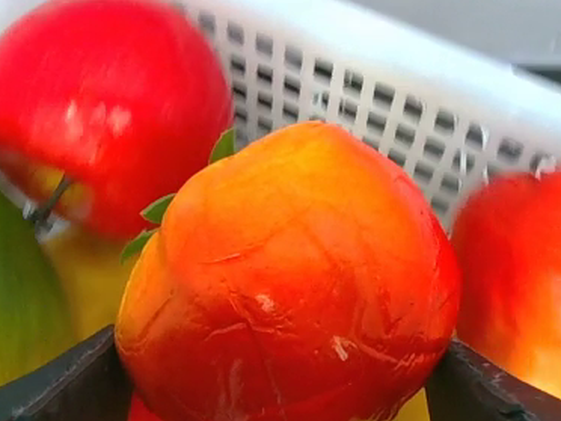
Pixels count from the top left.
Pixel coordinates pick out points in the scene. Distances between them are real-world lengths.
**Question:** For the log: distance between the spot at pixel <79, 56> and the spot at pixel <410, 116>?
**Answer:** 10.0 centimeters

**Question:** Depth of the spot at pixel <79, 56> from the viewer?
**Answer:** 17.3 centimeters

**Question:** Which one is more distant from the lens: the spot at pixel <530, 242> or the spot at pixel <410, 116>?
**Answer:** the spot at pixel <410, 116>

